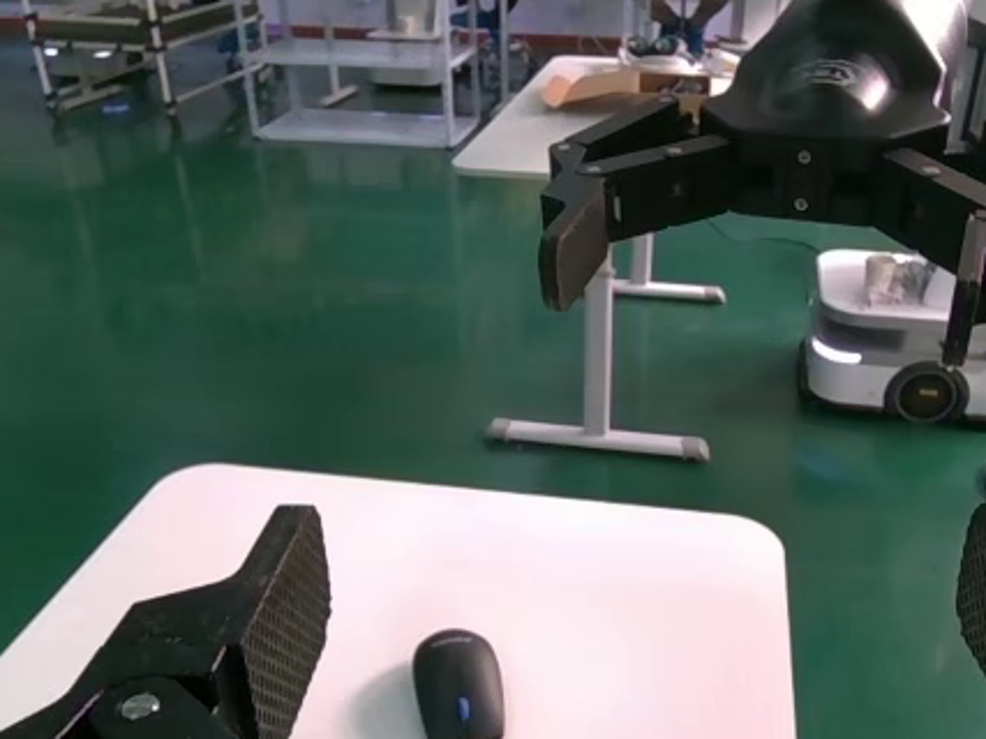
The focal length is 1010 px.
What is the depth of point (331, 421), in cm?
240.8
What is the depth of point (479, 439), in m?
2.364
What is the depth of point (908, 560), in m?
2.053
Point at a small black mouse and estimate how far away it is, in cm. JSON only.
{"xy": [458, 677], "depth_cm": 62.5}
